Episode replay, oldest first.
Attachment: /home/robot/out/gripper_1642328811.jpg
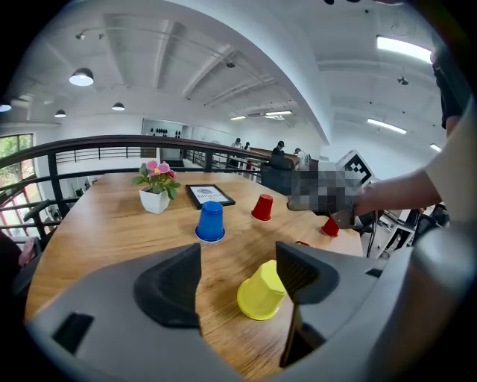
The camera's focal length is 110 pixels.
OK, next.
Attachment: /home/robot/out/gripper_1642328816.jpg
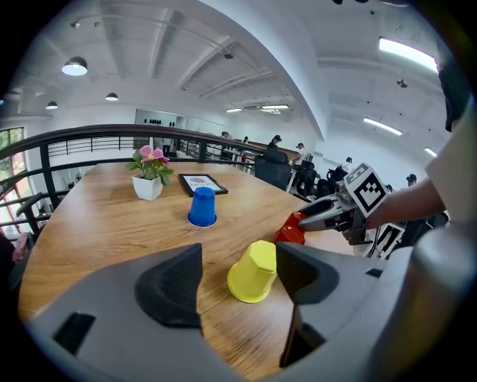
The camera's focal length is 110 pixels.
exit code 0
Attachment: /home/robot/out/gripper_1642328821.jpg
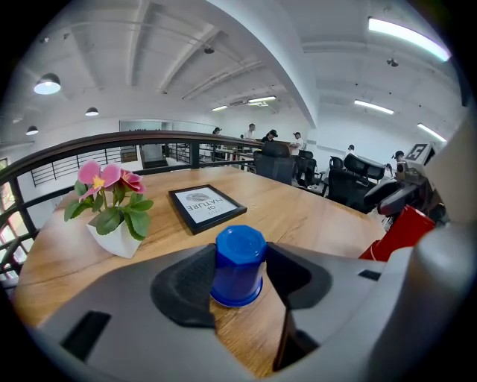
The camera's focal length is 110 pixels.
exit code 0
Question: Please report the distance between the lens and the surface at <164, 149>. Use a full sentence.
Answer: From the lens, the surface at <164, 149> is about 15.1 feet away.

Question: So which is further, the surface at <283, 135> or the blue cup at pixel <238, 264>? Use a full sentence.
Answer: Ranking the surface at <283, 135> and the blue cup at pixel <238, 264> by depth, the farther comes out as the surface at <283, 135>.

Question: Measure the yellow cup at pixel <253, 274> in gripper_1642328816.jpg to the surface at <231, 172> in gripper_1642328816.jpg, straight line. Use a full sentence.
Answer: The distance from the yellow cup at pixel <253, 274> in gripper_1642328816.jpg to the surface at <231, 172> in gripper_1642328816.jpg is 2.4 feet.

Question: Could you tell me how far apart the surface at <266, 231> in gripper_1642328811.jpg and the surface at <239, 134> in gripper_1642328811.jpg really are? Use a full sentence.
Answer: As the crow flies, the surface at <266, 231> in gripper_1642328811.jpg to the surface at <239, 134> in gripper_1642328811.jpg is 20.2 feet.

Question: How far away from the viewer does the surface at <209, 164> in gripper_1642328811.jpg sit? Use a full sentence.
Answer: The surface at <209, 164> in gripper_1642328811.jpg has a depth from the camera of 3.1 feet.

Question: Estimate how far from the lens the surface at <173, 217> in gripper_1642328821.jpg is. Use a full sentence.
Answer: From the lens, the surface at <173, 217> in gripper_1642328821.jpg is about 0.8 feet away.

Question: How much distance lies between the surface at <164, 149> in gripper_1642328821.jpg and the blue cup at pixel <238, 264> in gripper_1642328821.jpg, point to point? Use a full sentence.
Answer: The vector from the surface at <164, 149> in gripper_1642328821.jpg to the blue cup at pixel <238, 264> in gripper_1642328821.jpg has a length of 19.9 feet.

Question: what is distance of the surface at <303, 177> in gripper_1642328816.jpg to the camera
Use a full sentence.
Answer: Relative to the camera, the surface at <303, 177> in gripper_1642328816.jpg sits at a depth of 7.3 feet.

